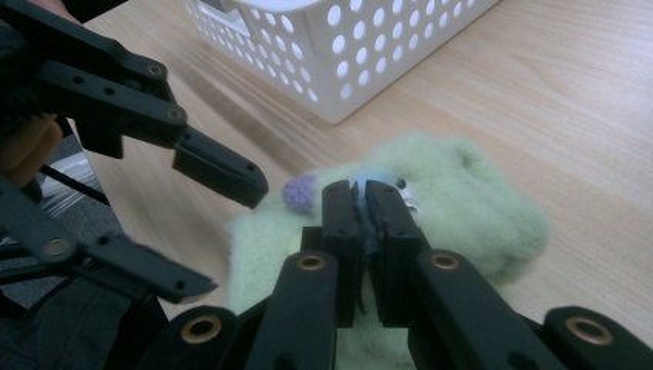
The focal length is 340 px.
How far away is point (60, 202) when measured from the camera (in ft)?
3.895

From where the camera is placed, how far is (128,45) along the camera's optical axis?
0.345 meters

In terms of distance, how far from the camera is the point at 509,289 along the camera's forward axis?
0.417ft

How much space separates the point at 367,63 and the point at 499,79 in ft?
0.287

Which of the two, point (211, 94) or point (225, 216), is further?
point (211, 94)

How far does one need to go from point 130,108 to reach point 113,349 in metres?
0.192

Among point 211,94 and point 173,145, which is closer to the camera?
point 173,145

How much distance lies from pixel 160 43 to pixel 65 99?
251 mm

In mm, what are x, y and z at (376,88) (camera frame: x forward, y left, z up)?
(216, -33, 62)

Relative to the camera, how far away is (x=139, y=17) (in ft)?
1.260

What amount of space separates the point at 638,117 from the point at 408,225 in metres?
0.180

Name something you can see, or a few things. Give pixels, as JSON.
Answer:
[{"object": "cloth", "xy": [468, 208]}]

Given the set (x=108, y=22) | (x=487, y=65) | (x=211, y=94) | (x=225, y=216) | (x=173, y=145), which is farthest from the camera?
(x=108, y=22)

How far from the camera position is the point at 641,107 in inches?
7.00

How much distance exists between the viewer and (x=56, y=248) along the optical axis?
9.6 centimetres

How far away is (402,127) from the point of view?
204mm

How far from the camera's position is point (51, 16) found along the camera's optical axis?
4.10 inches

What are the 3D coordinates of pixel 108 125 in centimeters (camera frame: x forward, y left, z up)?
(13.0, 8.5, 2.3)
